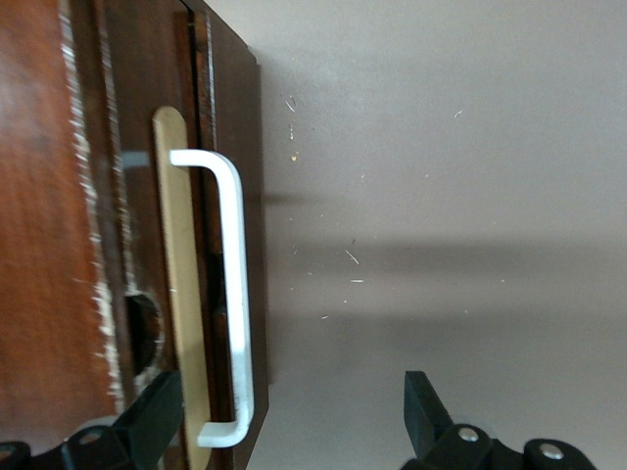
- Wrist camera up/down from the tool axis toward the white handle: Down.
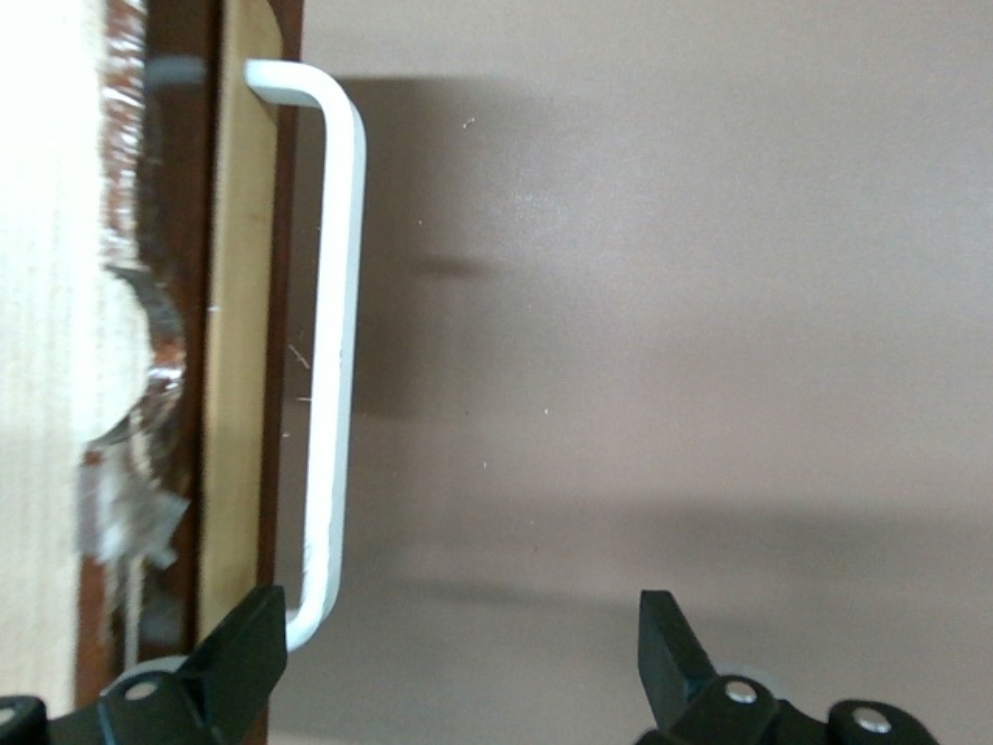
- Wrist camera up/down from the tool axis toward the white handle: Up.
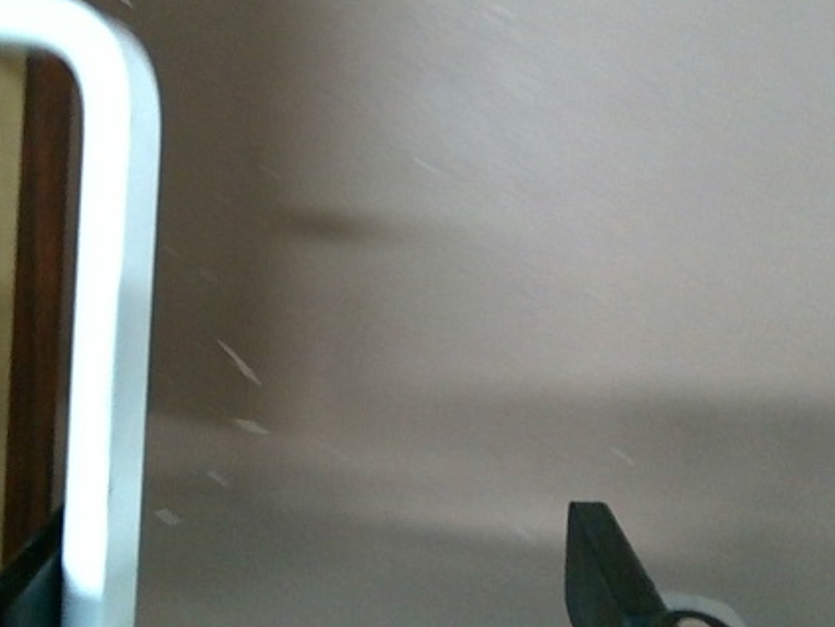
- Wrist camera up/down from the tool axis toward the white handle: Up.
